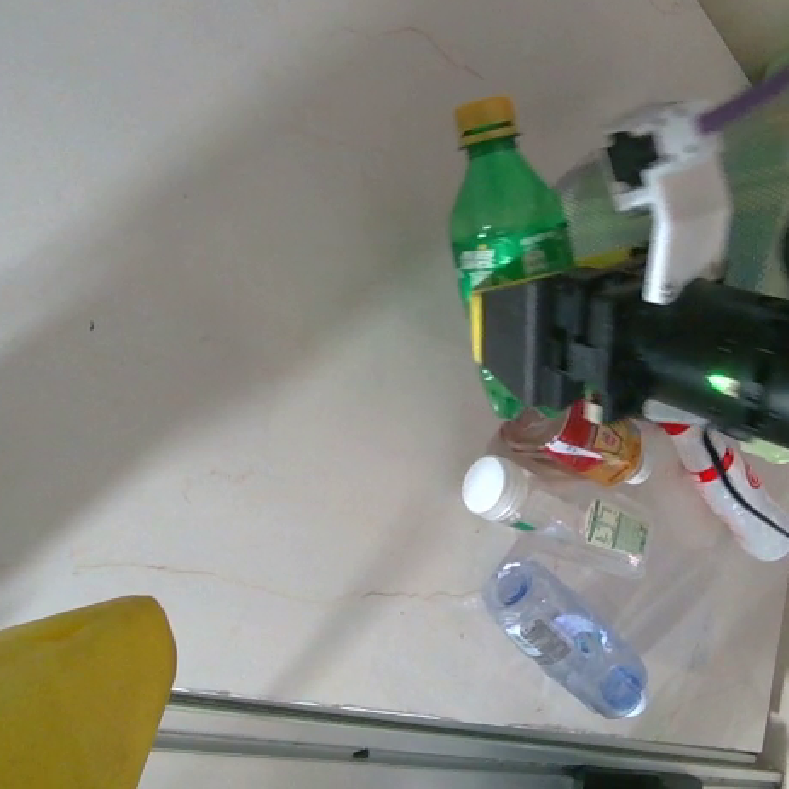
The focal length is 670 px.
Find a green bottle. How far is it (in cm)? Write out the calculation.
Pixel: (510, 227)
Endpoints: (454, 209), (554, 191)
Span in pixels = √((554 - 454)² + (209 - 191)²) = 102 px
Real span ≈ 5.1 cm
Depth = focal length · real span / span in pixels = 670 · 5.1 / 102 = 33.5 cm
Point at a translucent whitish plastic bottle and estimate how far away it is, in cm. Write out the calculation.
Pixel: (535, 609)
Endpoints: (544, 669), (593, 614)
Span in pixels = √((593 - 544)² + (669 - 614)²) = 74 px
Real span ≈ 5.1 cm
Depth = focal length · real span / span in pixels = 670 · 5.1 / 74 = 46.2 cm
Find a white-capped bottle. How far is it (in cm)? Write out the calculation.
Pixel: (597, 525)
Endpoints: (550, 535), (571, 477)
Span in pixels = √((571 - 550)² + (535 - 477)²) = 62 px
Real span ≈ 4.3 cm
Depth = focal length · real span / span in pixels = 670 · 4.3 / 62 = 46.5 cm
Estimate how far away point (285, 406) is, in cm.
36.5
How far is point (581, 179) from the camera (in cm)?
49.6
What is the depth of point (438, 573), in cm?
43.6
